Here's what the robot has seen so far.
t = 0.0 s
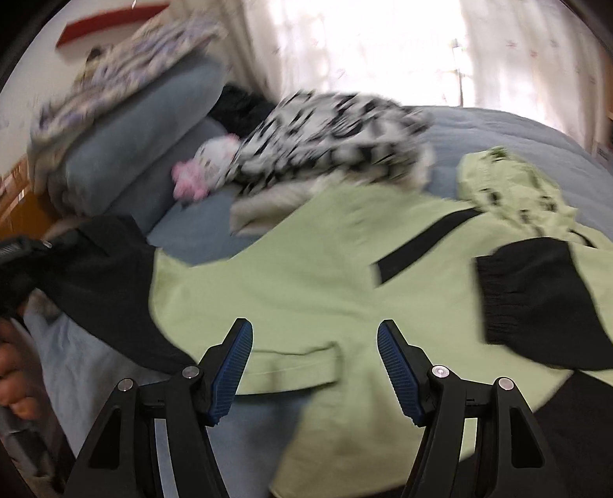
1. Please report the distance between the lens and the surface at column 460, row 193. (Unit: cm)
34.1cm.
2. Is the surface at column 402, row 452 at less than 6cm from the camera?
Nope.
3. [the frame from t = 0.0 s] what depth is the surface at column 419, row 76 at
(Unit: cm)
103.8cm.
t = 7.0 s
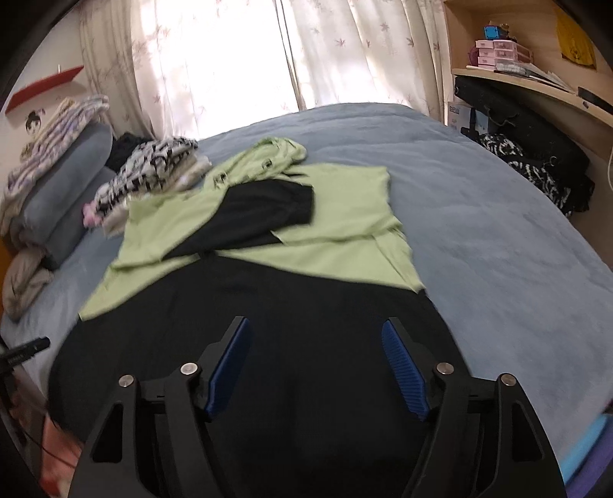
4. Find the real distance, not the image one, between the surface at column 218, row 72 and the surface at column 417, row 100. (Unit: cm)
146.5cm.
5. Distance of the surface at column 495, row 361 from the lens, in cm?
18.2cm.
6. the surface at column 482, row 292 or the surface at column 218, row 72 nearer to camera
The surface at column 482, row 292.
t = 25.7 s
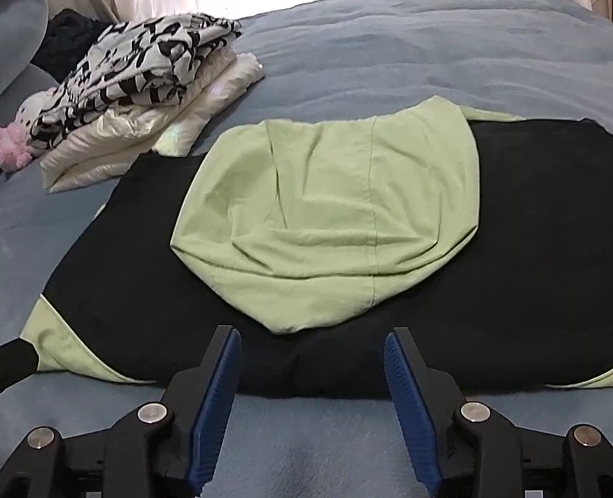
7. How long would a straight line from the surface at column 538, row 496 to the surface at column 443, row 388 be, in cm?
18.0cm.
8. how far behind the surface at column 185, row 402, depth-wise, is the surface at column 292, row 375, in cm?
18.3cm.
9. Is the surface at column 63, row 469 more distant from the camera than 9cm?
Nope.
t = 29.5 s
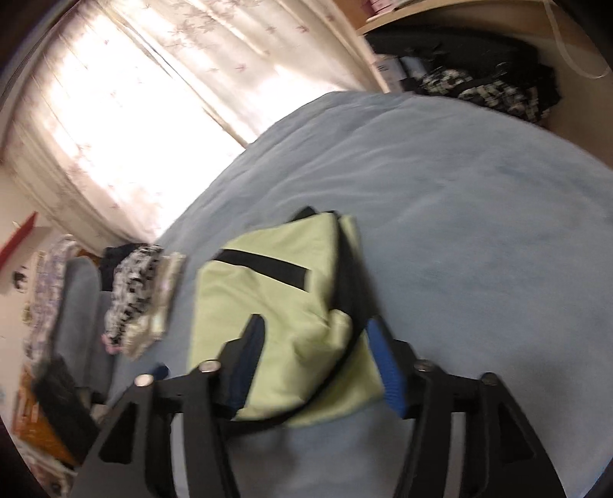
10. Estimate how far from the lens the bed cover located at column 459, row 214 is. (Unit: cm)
24.3cm.
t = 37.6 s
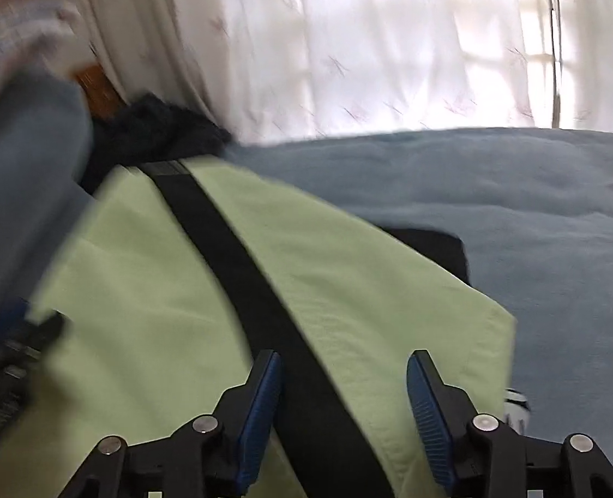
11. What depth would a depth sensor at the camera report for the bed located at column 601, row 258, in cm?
19.4cm.
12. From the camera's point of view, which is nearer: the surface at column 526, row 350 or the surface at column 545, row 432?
The surface at column 545, row 432.
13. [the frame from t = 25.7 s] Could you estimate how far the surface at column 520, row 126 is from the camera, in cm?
41.2cm.
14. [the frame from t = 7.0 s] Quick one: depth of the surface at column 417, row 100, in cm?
121.3cm.
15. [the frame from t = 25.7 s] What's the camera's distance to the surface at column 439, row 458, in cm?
6.7cm.
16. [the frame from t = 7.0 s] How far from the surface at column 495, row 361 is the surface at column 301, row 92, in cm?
180.6cm.
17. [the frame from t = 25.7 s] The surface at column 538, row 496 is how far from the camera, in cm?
17.0cm.
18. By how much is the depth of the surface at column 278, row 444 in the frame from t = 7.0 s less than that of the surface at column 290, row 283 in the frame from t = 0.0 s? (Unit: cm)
10.3cm.
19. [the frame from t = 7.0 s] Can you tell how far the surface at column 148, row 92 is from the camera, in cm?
126.4cm.
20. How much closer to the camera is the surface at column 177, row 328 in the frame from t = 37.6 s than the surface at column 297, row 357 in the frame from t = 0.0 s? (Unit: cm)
6.6cm.
